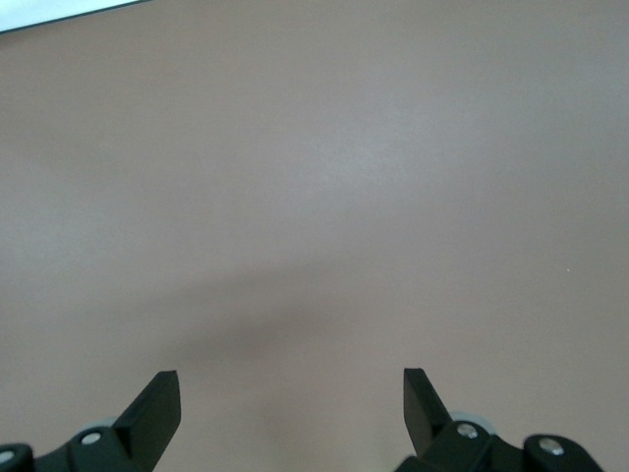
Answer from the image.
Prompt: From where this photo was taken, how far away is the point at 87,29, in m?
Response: 0.619m

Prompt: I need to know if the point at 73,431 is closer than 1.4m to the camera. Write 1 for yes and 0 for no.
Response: 1

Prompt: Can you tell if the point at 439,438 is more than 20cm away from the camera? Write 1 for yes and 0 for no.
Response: 0

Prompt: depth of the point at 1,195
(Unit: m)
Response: 0.646m

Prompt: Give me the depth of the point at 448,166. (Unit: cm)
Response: 62.7cm

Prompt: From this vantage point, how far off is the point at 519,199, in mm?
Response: 630mm

